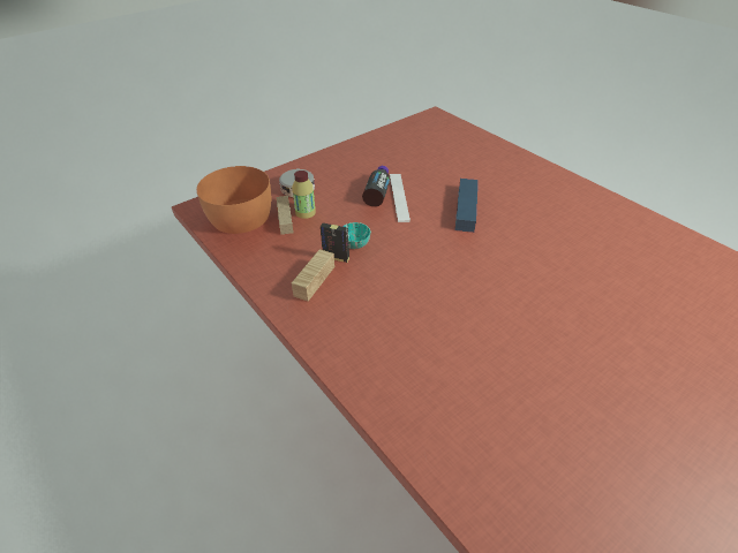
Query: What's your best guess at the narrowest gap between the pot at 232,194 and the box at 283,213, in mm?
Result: 13 mm
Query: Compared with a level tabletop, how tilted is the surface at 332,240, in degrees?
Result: 90 degrees
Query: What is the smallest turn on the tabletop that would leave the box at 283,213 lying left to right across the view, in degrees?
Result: 78 degrees
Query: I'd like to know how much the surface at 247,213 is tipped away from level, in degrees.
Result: 85 degrees
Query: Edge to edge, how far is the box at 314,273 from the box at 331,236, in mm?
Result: 16 mm
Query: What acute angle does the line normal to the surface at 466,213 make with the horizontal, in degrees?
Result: 89 degrees
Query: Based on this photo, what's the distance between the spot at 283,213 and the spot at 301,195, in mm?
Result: 60 mm
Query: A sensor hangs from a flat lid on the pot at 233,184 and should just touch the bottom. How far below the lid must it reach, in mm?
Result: 84 mm
